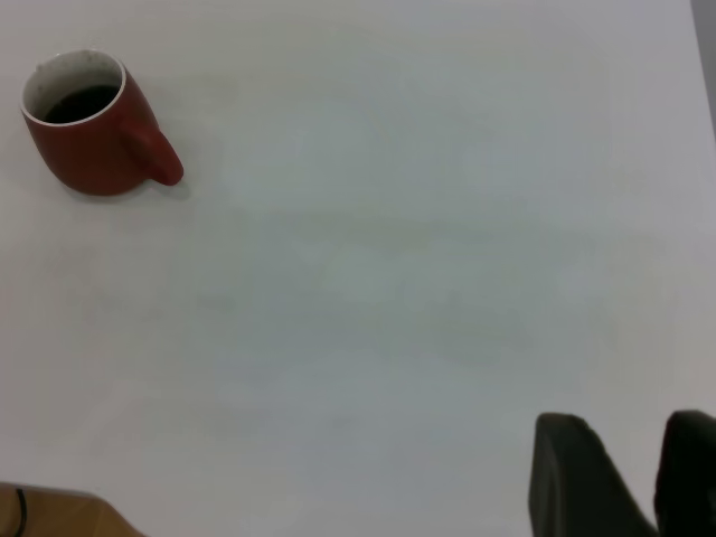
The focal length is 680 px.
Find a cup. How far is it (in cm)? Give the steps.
Location: (95, 139)
Endpoints: (43, 159), (148, 102)
Apparent span = √((148 − 43)² + (159 − 102)²) = 119 px
Real span ≈ 9.4 cm
Depth = focal length × real span / apparent span = 680 × 9.4 / 119 = 53.7 cm
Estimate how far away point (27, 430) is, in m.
0.482
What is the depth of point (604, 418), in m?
0.481
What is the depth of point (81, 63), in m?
0.539
